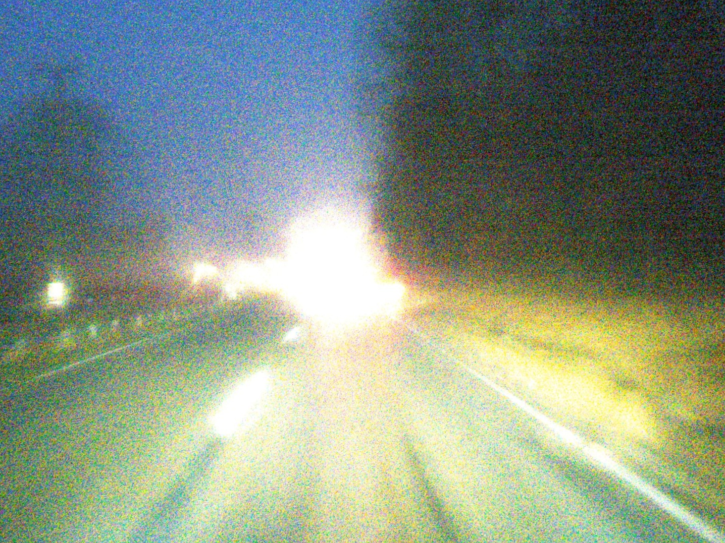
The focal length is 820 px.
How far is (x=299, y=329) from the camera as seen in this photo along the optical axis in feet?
76.6

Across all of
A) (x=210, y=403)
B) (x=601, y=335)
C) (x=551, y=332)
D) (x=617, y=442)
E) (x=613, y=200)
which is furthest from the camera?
(x=613, y=200)

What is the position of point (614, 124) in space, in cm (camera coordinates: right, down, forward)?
(642, -358, 2078)

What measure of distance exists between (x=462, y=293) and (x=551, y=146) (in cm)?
721

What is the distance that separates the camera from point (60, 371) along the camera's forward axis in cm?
1386

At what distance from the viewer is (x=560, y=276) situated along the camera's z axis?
25.6 metres

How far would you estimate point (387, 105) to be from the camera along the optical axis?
41328mm

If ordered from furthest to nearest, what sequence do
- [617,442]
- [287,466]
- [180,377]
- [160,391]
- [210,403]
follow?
[180,377] → [160,391] → [210,403] → [617,442] → [287,466]

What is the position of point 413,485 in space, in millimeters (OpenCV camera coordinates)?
(391, 1549, 6187)

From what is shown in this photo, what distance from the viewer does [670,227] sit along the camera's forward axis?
17.5 metres

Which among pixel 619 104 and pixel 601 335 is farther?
pixel 619 104

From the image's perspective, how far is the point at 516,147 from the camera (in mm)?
30905

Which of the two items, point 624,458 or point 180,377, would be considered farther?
point 180,377

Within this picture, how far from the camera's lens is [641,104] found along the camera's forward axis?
2195cm

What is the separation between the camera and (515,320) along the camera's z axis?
2051 cm

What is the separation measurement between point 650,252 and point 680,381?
28.1 ft

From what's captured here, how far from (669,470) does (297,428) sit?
3.53 m

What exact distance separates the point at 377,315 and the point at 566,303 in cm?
1033

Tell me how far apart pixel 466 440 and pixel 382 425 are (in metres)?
1.18

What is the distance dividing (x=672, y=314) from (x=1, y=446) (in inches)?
477

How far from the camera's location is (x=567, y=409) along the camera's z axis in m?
9.84

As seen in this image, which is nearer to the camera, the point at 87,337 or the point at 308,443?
the point at 308,443

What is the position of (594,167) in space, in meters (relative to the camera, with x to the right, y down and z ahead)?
(6.46, -2.77, 22.74)
